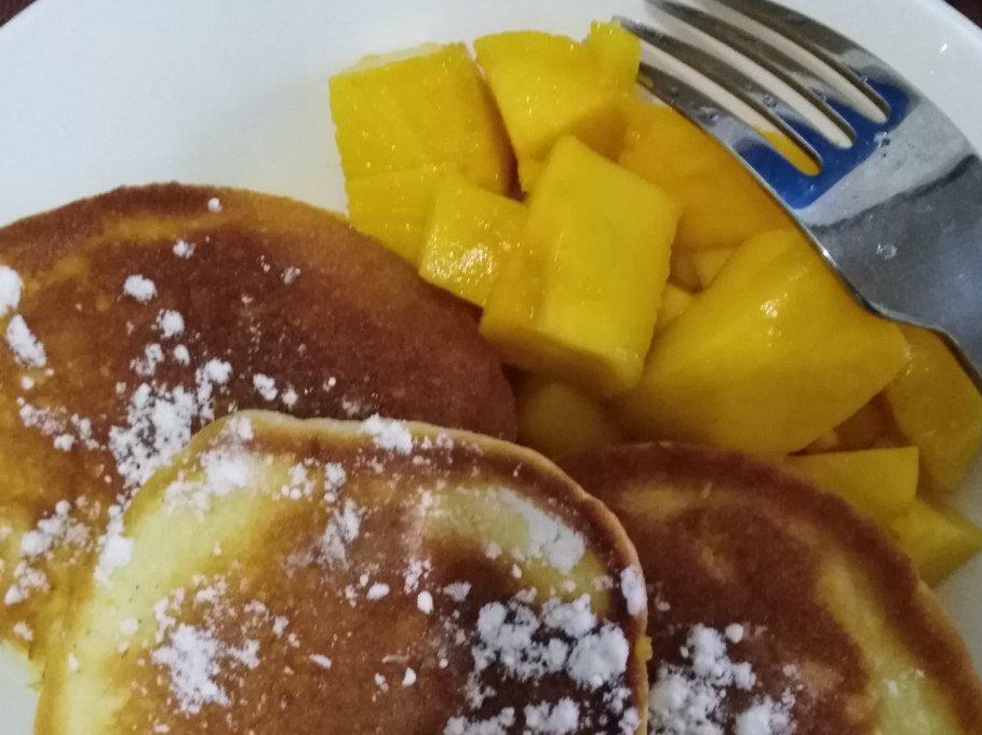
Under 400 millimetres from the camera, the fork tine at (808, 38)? Yes
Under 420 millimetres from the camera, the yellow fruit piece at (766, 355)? Yes
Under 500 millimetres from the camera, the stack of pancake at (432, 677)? Yes
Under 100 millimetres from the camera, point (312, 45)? No
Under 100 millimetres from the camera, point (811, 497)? No
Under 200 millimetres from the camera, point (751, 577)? No
